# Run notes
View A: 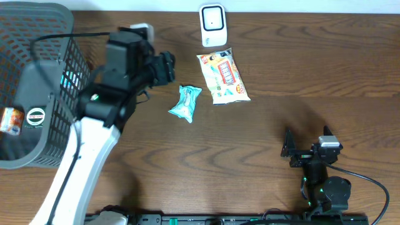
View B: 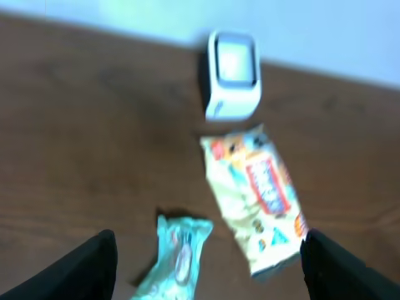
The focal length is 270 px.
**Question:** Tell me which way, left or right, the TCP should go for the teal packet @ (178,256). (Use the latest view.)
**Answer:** left

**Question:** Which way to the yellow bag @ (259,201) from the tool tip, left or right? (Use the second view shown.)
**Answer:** right

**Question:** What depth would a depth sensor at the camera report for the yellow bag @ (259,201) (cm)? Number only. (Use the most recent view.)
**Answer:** 40.1

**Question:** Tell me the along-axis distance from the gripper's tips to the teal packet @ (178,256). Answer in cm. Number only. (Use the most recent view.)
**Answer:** 16.7

